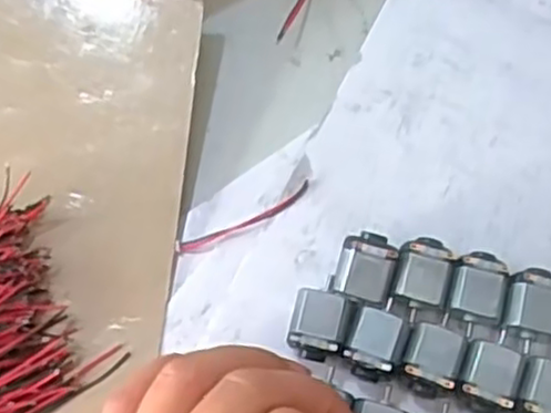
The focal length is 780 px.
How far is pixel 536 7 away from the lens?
1.008 ft

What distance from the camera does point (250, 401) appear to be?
0.691ft

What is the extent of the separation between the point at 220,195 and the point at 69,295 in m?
0.07

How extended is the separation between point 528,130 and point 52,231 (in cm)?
18.3

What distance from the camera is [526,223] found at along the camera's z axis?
0.28 m

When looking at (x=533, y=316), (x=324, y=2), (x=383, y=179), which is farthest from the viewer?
(x=324, y=2)

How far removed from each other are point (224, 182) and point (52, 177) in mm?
64

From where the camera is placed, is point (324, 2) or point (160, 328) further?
point (324, 2)

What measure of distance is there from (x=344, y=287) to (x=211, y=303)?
4.9 centimetres

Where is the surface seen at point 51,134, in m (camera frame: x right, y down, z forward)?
(-0.085, -0.027, 0.298)

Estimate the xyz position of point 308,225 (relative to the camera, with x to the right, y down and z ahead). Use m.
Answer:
(0.012, 0.007, 0.285)

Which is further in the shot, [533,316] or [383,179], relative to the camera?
[383,179]

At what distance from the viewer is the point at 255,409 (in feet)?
0.69

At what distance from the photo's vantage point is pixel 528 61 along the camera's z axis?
0.30 meters

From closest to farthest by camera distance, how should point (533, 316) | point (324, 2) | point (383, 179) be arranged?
point (533, 316), point (383, 179), point (324, 2)

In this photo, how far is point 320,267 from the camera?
0.921 ft

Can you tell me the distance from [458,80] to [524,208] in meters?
0.06

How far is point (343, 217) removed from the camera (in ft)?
0.94

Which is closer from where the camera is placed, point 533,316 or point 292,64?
point 533,316

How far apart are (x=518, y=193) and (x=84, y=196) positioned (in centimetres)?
16.1

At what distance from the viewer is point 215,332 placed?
0.903 ft

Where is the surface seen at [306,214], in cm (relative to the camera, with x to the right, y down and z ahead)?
(1.1, 0.3, 28.7)

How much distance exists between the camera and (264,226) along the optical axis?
28.6 cm
